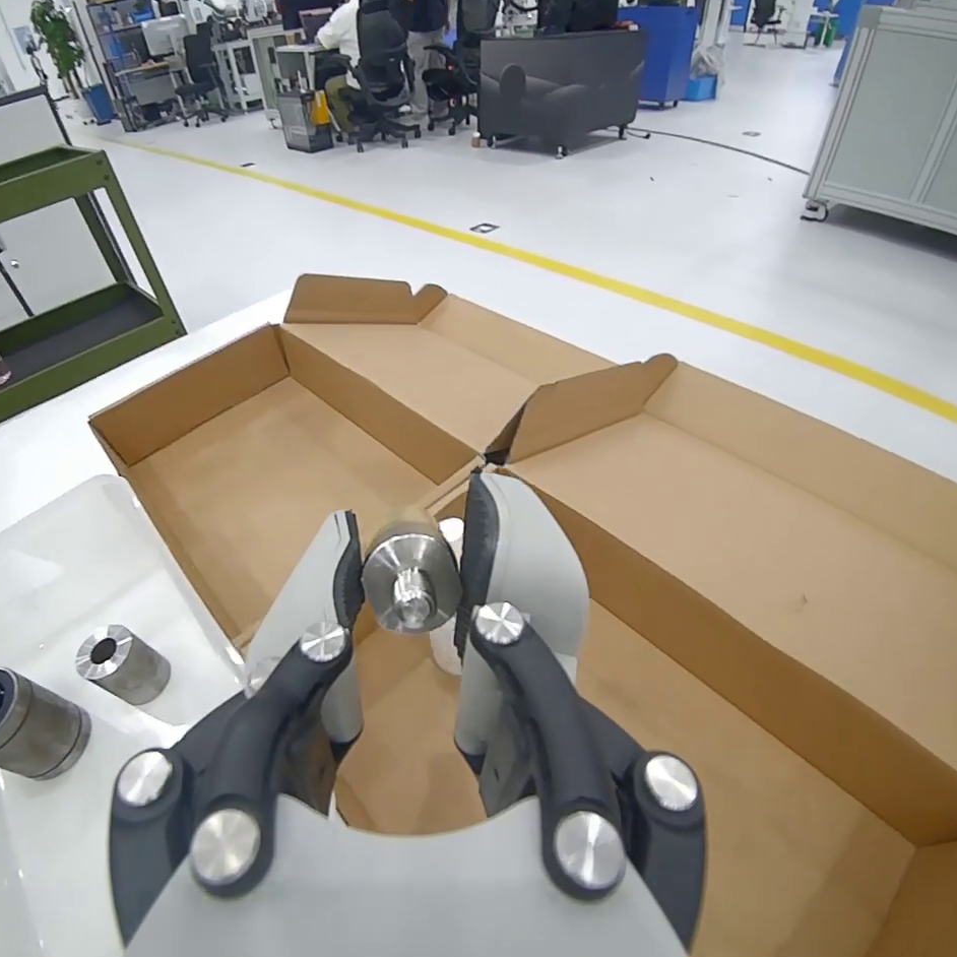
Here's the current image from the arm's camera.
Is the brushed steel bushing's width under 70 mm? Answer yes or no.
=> yes
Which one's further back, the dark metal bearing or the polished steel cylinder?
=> the dark metal bearing
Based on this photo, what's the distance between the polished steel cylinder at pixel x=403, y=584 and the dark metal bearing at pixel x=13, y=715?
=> 301 mm
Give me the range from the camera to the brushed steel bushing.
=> 303 mm
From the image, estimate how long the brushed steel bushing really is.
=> 59 mm
